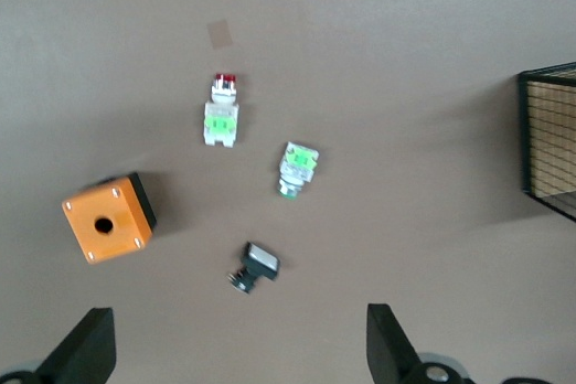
1. The orange box less wide than 2 in?
No.
